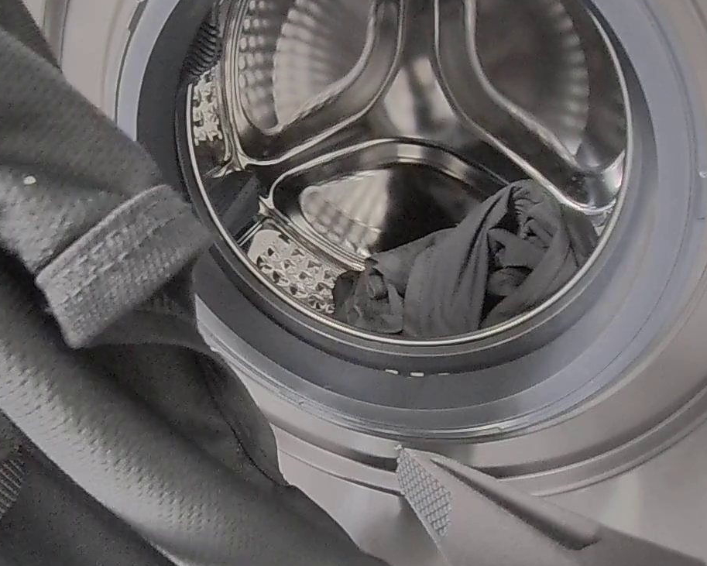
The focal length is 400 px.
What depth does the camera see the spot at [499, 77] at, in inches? 15.8 inches.
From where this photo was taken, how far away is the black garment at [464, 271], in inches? 15.7 inches.
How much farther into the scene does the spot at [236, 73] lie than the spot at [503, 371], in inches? 7.4 inches.
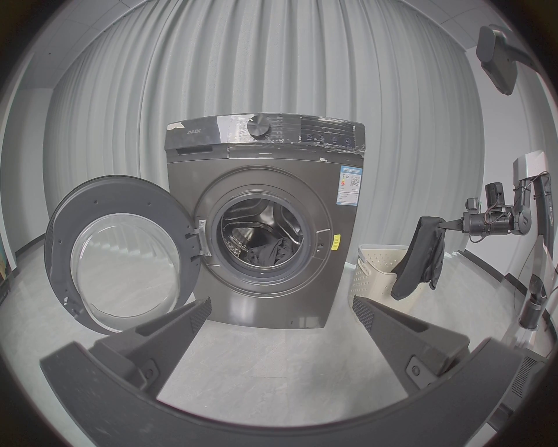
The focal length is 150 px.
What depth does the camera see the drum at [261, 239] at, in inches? 31.6 inches.
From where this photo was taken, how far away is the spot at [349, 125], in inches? 13.7 inches.
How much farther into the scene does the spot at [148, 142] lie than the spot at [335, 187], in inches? 15.0 inches.
